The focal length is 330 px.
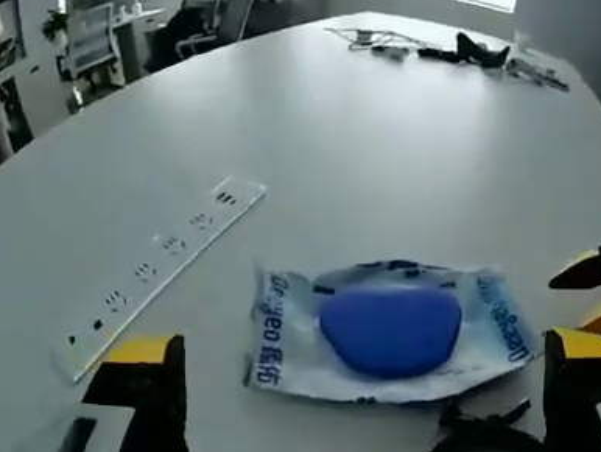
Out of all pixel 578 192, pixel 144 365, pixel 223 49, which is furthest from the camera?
pixel 223 49

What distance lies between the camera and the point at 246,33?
2046 millimetres

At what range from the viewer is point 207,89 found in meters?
0.63

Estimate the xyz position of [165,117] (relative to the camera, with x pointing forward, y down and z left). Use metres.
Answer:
(0.543, -0.188, 0.252)

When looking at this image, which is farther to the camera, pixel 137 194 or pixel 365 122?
pixel 365 122

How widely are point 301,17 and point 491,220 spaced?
206.0 centimetres

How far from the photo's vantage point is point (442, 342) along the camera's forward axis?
215 millimetres

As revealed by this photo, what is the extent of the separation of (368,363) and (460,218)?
202 mm

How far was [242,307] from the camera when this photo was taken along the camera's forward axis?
268 mm

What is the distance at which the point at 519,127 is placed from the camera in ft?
1.61

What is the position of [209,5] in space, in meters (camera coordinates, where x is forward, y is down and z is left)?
(1.945, -1.558, 0.735)

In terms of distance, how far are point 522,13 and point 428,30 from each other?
0.85 m

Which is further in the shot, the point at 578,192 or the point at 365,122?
the point at 365,122

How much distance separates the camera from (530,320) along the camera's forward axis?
9.04 inches

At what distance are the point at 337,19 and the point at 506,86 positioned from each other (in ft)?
3.01

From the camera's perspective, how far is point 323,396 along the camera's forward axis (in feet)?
0.65

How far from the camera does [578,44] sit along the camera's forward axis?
117.9cm

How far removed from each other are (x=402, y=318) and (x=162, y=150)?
406 mm

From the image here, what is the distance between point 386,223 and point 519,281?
0.487ft

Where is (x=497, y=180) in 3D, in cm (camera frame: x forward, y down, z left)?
(37.7, -5.8, -25.9)

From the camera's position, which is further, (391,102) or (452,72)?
(452,72)

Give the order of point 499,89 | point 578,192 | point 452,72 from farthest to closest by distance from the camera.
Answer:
1. point 452,72
2. point 499,89
3. point 578,192

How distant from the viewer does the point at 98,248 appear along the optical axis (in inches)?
12.57
